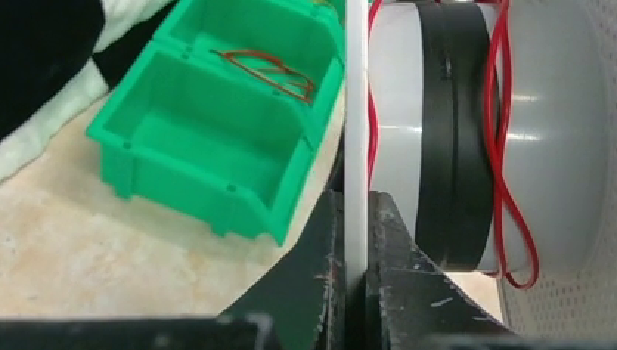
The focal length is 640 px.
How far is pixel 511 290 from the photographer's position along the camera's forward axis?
203 millimetres

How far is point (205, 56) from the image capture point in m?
0.589

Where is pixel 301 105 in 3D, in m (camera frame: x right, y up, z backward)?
(-0.005, 0.065, -0.595)

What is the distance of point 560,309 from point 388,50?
3.28 inches

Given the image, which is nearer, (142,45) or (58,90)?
(58,90)

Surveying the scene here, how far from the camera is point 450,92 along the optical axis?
0.151m

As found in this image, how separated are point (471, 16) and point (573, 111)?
3.6 centimetres

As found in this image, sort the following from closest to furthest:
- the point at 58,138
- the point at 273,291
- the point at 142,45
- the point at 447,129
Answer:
the point at 273,291 → the point at 447,129 → the point at 58,138 → the point at 142,45

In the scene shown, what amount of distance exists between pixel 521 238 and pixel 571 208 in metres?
0.015

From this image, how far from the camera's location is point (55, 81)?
0.552 metres

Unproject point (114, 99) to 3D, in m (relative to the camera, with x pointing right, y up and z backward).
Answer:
(-0.160, 0.063, -0.539)

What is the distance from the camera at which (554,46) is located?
0.151 meters

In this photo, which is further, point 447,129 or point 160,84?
point 160,84

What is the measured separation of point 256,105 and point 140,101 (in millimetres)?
104

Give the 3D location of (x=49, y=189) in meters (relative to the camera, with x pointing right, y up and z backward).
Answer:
(-0.222, -0.011, -0.570)

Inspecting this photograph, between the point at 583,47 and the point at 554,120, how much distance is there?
20 millimetres

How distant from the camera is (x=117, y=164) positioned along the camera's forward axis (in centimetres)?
54.8

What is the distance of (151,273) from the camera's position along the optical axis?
0.550 m

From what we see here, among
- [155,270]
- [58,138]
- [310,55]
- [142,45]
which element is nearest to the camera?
[155,270]

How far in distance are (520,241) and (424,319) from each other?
0.280 feet

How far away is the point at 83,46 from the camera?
562 millimetres

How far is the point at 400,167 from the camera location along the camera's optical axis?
5.94 inches

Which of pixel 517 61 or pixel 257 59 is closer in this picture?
pixel 517 61
